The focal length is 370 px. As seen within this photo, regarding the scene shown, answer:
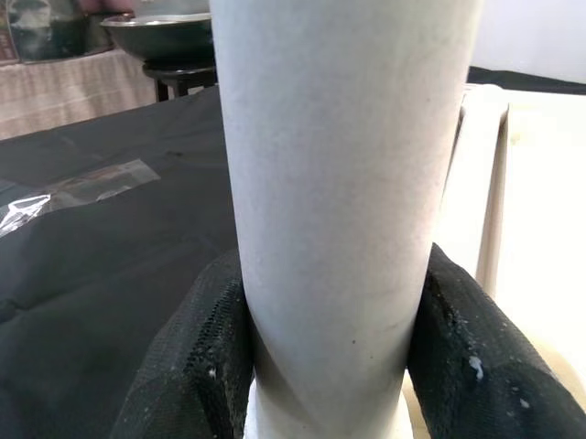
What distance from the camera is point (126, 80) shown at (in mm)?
994

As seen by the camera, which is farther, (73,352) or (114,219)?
(114,219)

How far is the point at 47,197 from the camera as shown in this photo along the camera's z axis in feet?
1.109

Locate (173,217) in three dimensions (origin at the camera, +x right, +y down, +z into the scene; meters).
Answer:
(-0.098, 0.002, 0.305)

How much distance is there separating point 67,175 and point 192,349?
0.386 meters

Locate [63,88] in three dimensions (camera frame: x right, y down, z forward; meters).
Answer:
(-0.562, -0.311, 0.906)

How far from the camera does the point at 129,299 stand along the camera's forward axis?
0.232 metres

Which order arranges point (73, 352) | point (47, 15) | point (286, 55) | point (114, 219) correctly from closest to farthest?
point (286, 55) → point (73, 352) → point (114, 219) → point (47, 15)

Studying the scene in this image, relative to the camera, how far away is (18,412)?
0.563 feet

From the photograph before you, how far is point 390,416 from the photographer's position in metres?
0.080

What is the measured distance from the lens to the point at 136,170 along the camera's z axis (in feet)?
1.244

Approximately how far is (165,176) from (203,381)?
1.103ft

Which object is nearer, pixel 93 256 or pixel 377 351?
pixel 377 351

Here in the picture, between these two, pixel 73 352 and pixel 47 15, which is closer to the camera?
pixel 73 352

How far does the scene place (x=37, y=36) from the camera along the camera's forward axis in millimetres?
842

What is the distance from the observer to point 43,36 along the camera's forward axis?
2.777 ft

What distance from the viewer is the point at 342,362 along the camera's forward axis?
0.067 metres

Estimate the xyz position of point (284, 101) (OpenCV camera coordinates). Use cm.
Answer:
(-0.1, -1.6, 5.1)

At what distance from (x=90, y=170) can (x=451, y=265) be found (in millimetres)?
395

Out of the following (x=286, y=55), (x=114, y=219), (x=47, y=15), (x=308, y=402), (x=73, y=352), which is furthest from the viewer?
(x=47, y=15)

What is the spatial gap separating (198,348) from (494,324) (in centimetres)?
4.9

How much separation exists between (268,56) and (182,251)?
23.8cm

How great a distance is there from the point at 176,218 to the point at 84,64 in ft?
2.726
